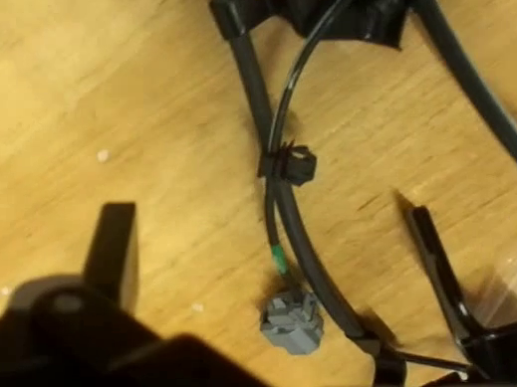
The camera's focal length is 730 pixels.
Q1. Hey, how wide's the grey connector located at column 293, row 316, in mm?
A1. 28

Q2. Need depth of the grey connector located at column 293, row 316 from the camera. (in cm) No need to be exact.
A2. 33

